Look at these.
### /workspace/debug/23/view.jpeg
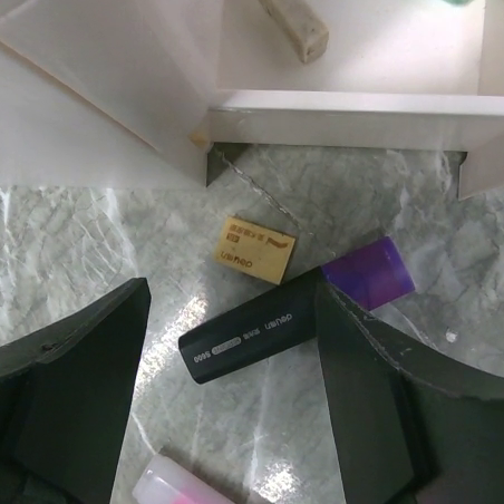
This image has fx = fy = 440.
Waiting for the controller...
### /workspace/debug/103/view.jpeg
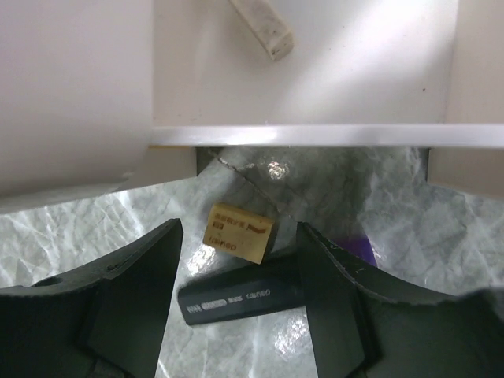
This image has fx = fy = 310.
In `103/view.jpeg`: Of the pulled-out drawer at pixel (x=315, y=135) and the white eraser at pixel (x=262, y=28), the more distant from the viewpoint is the white eraser.
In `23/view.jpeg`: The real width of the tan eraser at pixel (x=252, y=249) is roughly 0.9 in.
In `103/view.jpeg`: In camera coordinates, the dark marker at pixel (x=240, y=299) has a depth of 6.2 in.
